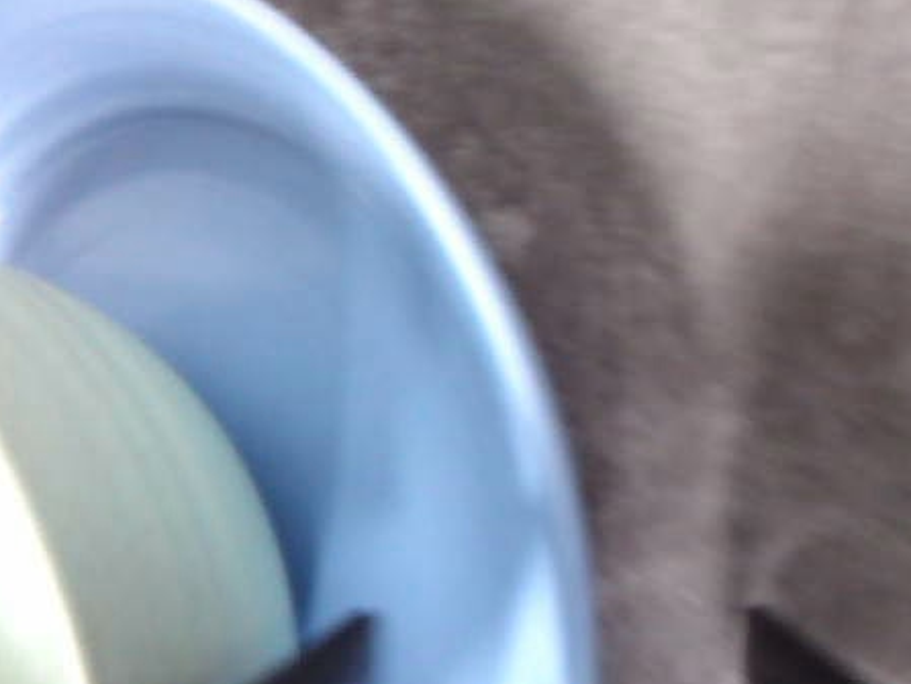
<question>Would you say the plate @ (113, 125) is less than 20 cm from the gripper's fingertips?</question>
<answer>yes</answer>
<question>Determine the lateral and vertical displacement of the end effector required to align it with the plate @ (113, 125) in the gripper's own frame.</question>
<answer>7.8 cm left and 6.1 cm up</answer>
